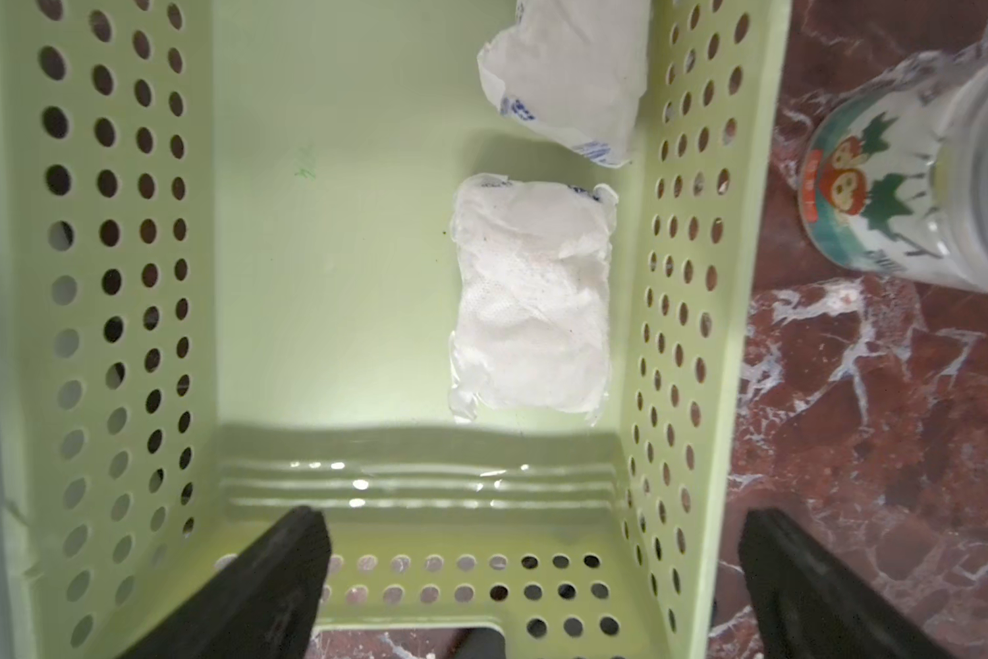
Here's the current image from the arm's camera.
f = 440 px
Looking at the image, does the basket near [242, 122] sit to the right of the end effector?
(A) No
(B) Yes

A

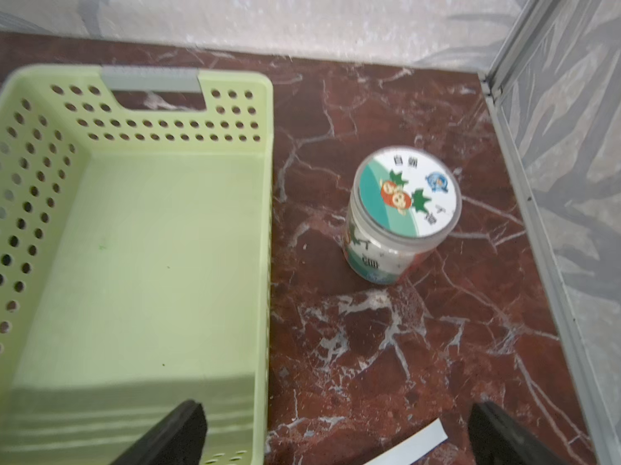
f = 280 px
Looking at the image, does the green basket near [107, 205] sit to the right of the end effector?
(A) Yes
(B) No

B

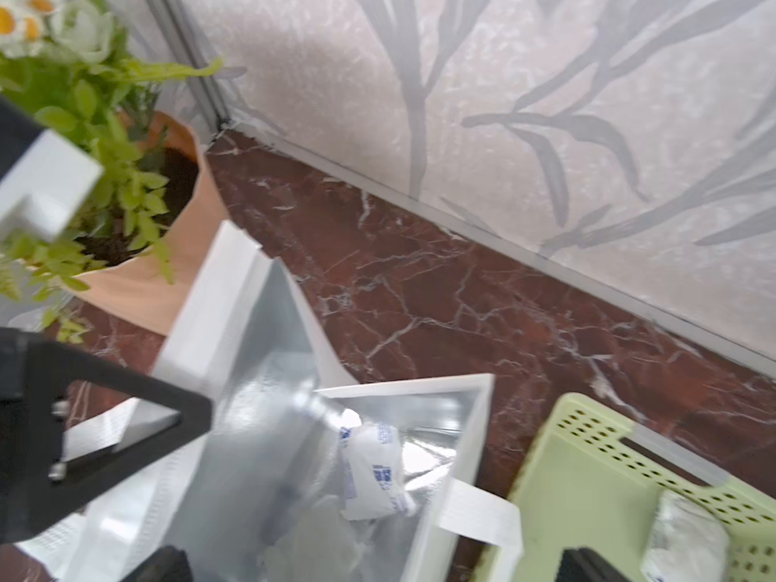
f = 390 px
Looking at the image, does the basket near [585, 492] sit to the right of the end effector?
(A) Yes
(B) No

A

